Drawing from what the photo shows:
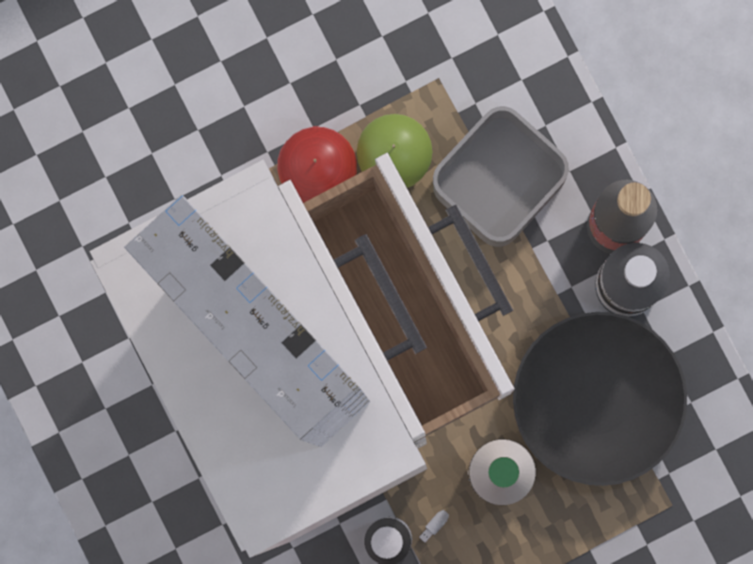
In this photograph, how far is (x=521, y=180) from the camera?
7.952 feet

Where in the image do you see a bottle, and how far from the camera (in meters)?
[632,279], 2.252 meters

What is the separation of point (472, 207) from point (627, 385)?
246 mm

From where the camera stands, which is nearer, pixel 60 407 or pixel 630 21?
pixel 60 407

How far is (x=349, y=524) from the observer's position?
2402 mm

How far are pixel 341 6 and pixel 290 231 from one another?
615 millimetres

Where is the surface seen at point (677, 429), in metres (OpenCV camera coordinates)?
(0.305, 0.149, 2.356)

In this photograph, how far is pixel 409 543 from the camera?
2296 mm

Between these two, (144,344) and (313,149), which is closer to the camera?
(144,344)

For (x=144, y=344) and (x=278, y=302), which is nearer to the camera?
(x=278, y=302)

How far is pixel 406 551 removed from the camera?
2291mm

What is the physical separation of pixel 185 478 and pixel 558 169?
50.4cm

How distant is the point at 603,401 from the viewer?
7.875 feet

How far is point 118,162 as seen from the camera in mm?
2441

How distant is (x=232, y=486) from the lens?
1.872m

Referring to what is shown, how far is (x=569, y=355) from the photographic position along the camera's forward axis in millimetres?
2402

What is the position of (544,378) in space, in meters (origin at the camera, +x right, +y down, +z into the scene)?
(0.173, 0.100, 2.397)

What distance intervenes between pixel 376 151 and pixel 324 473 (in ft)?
1.875
